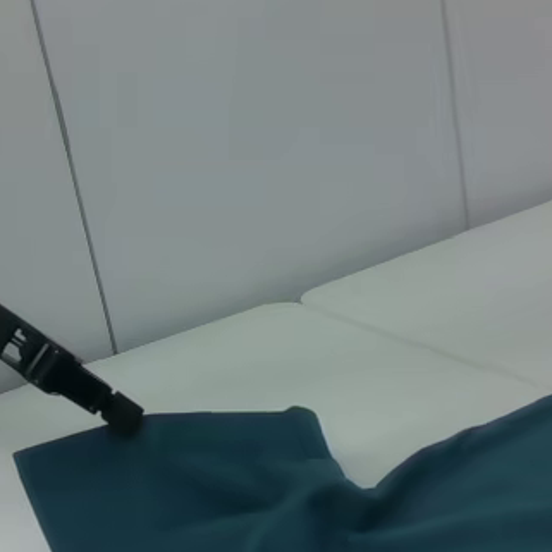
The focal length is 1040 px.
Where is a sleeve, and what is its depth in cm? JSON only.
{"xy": [109, 496], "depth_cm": 63.3}
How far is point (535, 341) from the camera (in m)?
0.744
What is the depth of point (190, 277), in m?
0.948
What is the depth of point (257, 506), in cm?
59.9
